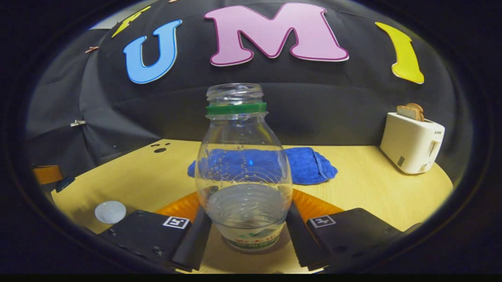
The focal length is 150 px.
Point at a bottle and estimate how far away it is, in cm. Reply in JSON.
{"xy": [243, 178], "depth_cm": 8.6}
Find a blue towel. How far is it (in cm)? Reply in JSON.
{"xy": [314, 171], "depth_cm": 32.1}
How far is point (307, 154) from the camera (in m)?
0.402
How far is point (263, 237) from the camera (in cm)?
9.7
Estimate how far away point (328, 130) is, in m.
0.448
